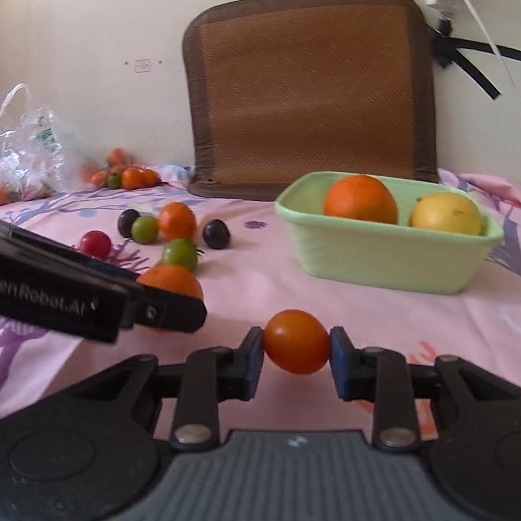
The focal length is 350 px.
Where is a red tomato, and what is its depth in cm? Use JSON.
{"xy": [296, 341], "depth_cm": 12.9}
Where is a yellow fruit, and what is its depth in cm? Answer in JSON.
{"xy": [442, 211], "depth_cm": 24.6}
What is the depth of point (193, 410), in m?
0.064
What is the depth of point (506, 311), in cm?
21.9
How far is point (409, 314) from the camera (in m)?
0.220
